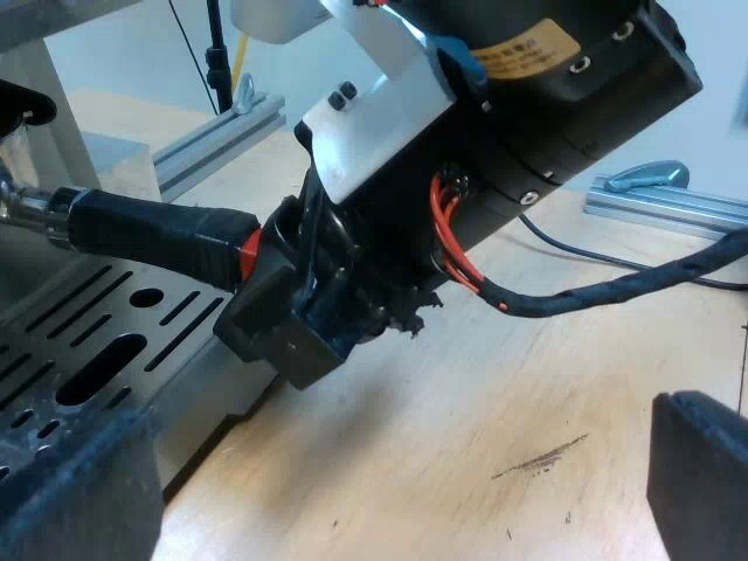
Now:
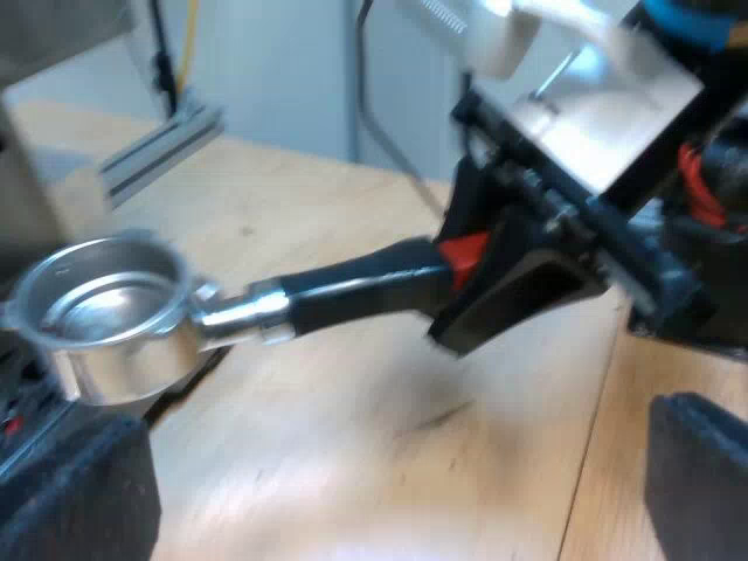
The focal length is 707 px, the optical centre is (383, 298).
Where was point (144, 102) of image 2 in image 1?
[196, 97]
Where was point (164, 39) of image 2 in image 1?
[218, 31]
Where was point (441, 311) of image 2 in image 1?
moved
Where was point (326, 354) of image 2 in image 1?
[407, 374]
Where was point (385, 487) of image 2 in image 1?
[487, 543]
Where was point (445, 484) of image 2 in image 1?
[561, 541]
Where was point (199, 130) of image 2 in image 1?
[258, 121]
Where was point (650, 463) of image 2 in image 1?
on the gripper
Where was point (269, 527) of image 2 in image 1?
out of view
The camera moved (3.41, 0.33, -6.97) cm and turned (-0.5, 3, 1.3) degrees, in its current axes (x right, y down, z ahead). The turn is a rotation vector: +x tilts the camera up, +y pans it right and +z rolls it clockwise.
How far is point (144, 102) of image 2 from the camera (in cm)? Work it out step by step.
Match in image 1: (196, 97)
Lens distortion: small
Without the rotation = (196, 97) rotated by (0.5, -3, -1.3) degrees = (151, 92)
Shift in y = 92 − 102 = -10 px
Pixels from centre = 92 − 298 = -206 px
Depth = (focal length × move down − pixels from centre × move ahead) / shift = (707 × 0.33 − (-206) × (-6.97)) / (-10) = (233.31 − 1435.82) / (-10) = -1202.51 / (-10) = 120.3 cm
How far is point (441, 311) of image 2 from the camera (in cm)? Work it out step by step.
Match in image 1: it moved, so can't triangulate
Depth by eye ≈ 29.4 cm
